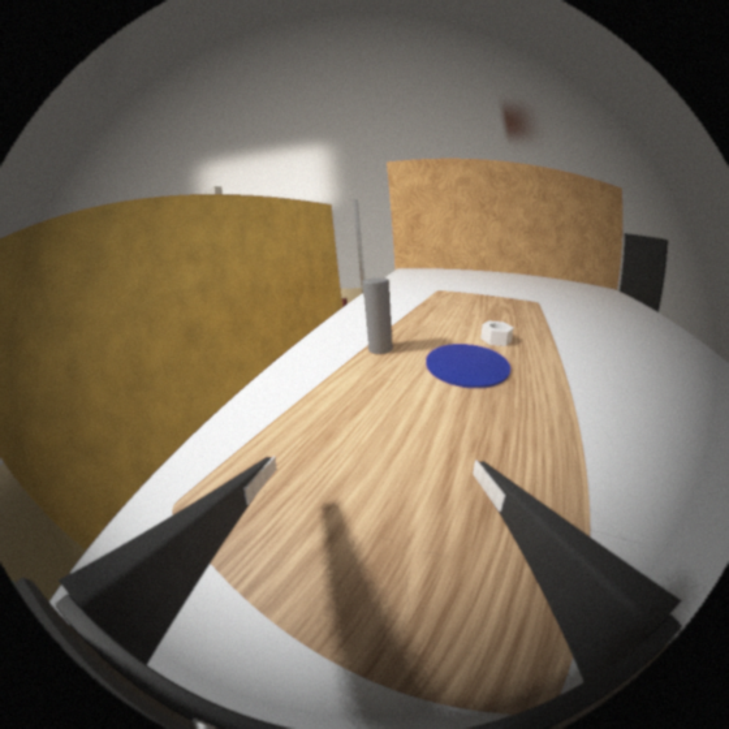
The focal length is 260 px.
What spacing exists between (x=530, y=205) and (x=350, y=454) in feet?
3.52

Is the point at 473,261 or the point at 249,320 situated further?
the point at 473,261

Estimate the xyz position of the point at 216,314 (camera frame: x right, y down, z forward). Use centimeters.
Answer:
(-33.5, -11.4, 51.1)

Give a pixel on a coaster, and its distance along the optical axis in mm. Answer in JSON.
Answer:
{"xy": [467, 366], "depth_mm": 260}

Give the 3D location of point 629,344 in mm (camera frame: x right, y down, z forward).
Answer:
(461, -35, 277)

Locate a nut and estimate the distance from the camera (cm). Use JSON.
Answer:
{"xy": [496, 335], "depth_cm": 30.1}

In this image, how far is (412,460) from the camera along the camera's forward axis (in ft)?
0.54

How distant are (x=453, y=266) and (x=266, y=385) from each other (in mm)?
909

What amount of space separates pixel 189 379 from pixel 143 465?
0.673ft

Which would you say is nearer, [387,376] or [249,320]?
[387,376]

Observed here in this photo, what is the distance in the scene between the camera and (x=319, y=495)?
145 millimetres

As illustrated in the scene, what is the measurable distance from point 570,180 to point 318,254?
1.08 m

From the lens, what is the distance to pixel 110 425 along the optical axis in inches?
10.77

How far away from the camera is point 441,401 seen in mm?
219

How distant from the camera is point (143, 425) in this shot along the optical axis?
343 millimetres

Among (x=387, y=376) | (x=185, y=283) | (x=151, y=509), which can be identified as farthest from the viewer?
(x=185, y=283)

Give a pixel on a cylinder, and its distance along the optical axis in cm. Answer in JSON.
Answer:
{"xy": [378, 315], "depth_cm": 28.7}

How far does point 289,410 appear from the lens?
226 millimetres

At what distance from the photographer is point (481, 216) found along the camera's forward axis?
80.1 centimetres

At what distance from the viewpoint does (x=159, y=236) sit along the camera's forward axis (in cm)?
33.2
